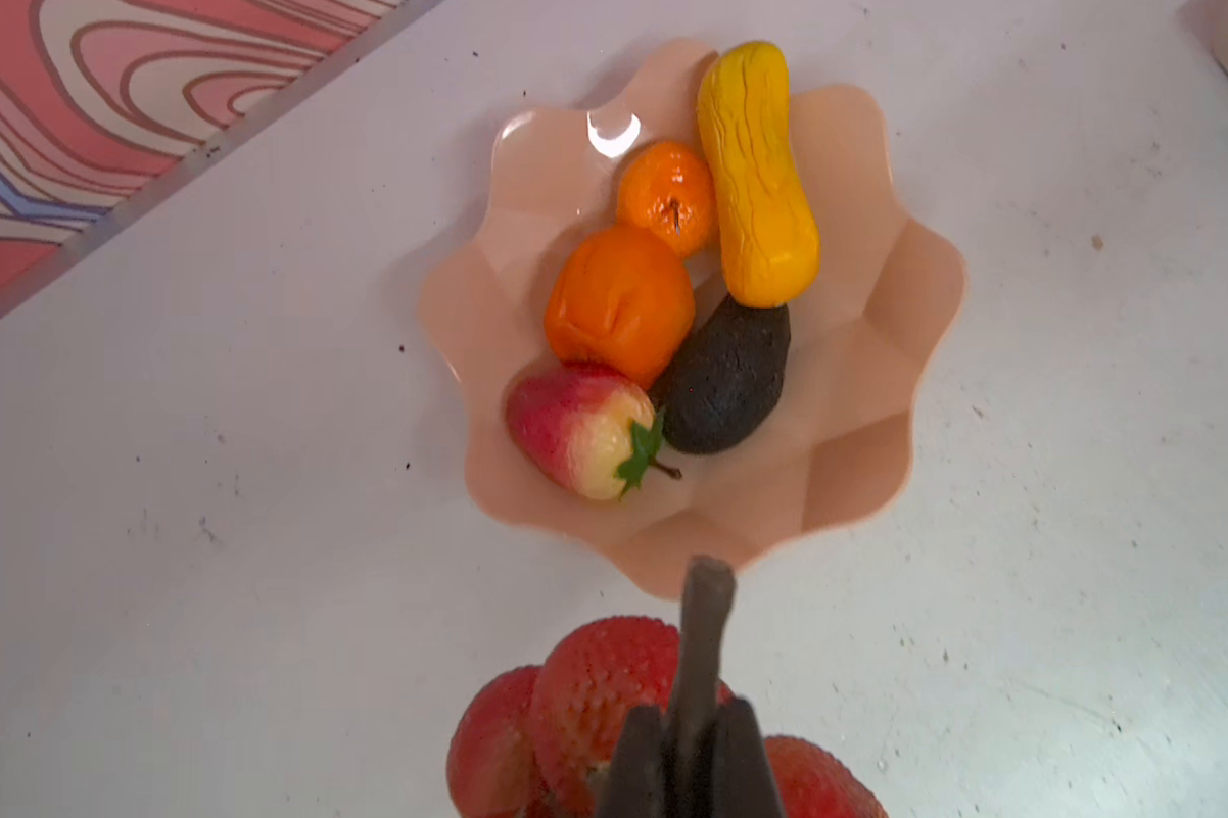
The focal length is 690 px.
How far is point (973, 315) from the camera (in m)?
0.37
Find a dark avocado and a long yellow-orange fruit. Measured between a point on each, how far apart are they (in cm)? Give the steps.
Dark avocado: pixel (717, 391), depth ≈ 31.9 cm
Long yellow-orange fruit: pixel (772, 247), depth ≈ 30.5 cm
Difference across the image ≈ 6.5 cm
Depth difference = 31.9 − 30.5 = 1.4 cm
Straight-line distance = √(difference across the image² + depth difference²) = √(6.5² + 1.4²) = 6.6 cm
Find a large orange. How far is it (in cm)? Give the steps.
Location: (622, 298)
Edges: (558, 279), (692, 325)
Apparent size = √((692 − 558)² + (325 − 279)²) = 142 px
Actual size ≈ 6.7 cm
Distance from the camera = focal length × actual size ÷ apparent size = 690 × 6.7 ÷ 142 = 32.6 cm
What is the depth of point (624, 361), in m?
0.32
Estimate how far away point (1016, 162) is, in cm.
38.6
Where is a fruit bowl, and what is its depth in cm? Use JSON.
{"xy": [819, 468], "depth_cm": 32.1}
